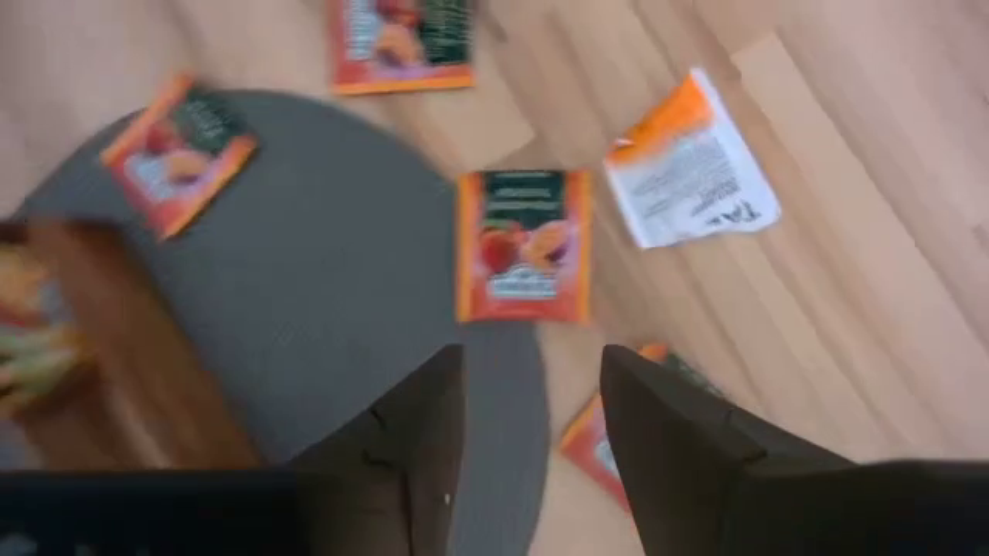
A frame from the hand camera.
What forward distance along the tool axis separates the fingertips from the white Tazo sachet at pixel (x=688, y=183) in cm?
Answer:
about 14.2 cm
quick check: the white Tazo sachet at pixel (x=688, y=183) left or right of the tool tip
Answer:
right
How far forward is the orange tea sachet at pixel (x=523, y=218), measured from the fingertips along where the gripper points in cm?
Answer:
about 15.2 cm
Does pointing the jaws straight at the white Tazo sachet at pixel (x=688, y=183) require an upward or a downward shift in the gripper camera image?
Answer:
up
